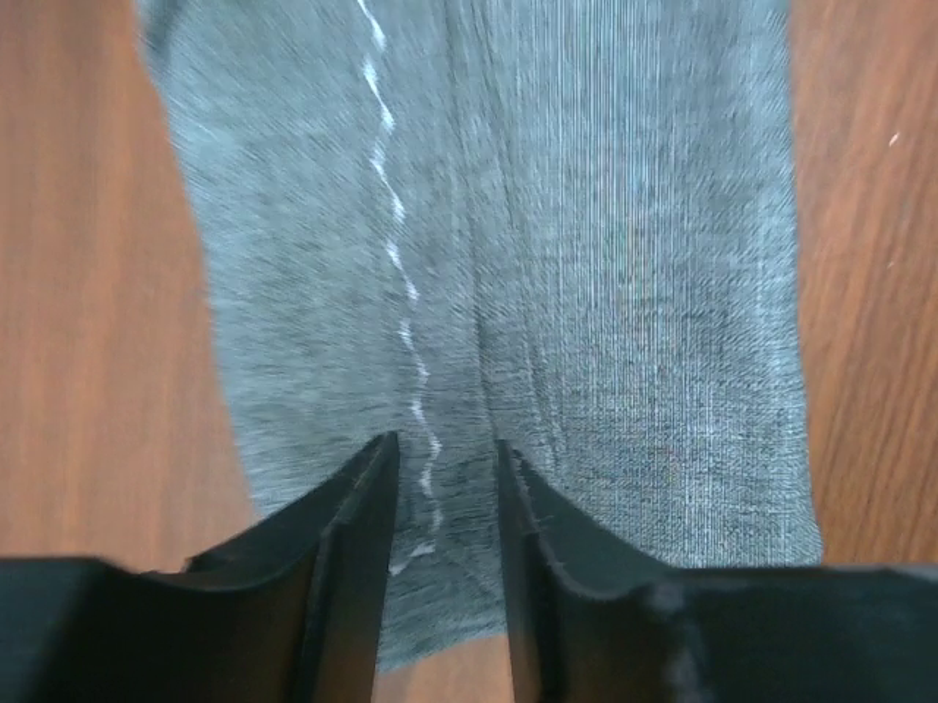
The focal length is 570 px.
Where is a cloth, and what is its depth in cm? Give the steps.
Position in the image: (490, 218)
Edge pixels: (216, 337), (795, 300)
Size in the image = √((795 - 216)² + (337 - 300)²) = 580 px
Physical size ≈ 16.4 cm
Depth = focal length × physical size / size in the image = 570 × 16.4 / 580 = 16.1 cm
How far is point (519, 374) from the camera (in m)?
0.16
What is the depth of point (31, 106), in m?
0.16
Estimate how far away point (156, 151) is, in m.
0.16
